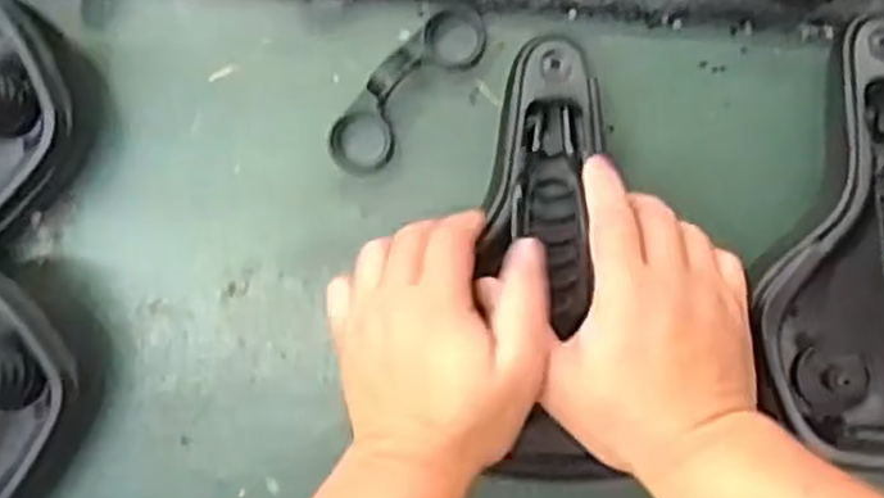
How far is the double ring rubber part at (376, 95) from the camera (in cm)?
58.9
